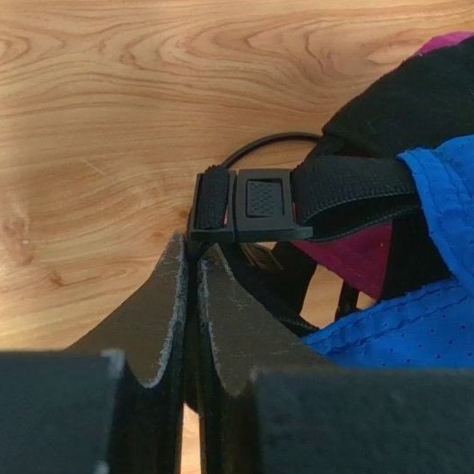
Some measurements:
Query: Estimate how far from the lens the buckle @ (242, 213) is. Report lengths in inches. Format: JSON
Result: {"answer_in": 5.5}
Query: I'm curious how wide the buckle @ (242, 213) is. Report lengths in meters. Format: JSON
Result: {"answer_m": 0.025}
